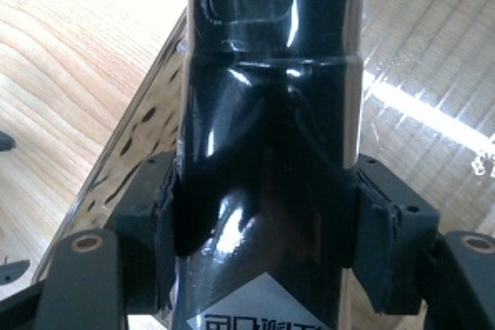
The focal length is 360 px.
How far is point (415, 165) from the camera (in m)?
0.181
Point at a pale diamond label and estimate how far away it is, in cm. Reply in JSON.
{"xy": [259, 324], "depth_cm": 7.8}
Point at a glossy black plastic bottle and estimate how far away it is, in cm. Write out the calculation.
Position in the image: (265, 145)
Edges: (179, 153), (352, 163)
Span in the image = √((352 - 179)² + (163 - 153)²) = 173 px
Physical span ≈ 3.8 cm
Depth = focal length × physical span / span in the image = 360 × 3.8 / 173 = 7.9 cm
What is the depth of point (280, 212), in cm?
7.5
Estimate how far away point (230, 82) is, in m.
0.073
